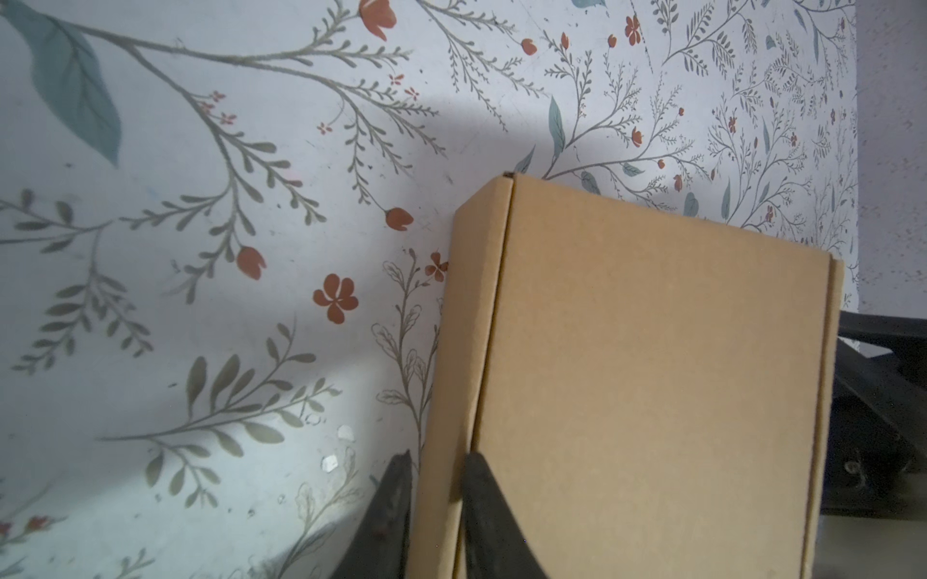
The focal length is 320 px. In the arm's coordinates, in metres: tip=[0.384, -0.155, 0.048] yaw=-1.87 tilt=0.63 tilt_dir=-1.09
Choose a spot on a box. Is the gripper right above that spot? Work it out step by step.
Box: pixel (635, 370)
Going straight down, the gripper lands at: (394, 414)
Error right in the image ≈ 0.071 m
Error up in the image ≈ 0.022 m
Image right, in the arm's axes = (cos(yaw), sin(yaw)) = (cos(-1.87), sin(-1.87)) = (-0.295, -0.956)
Image up, in the arm's axes = (-sin(yaw), cos(yaw)) = (0.956, -0.295)
Move = error right * image right + error up * image up = 0.071 * (-0.295, -0.956) + 0.022 * (0.956, -0.295) = (0.000, -0.074) m
New position = tip + move = (0.384, -0.155) + (0.000, -0.074) = (0.384, -0.229) m
Length of the move = sqrt(0.000^2 + (-0.074)^2) = 0.074 m
Lined up (within 0.02 m)? 0.074 >= 0.02, so no
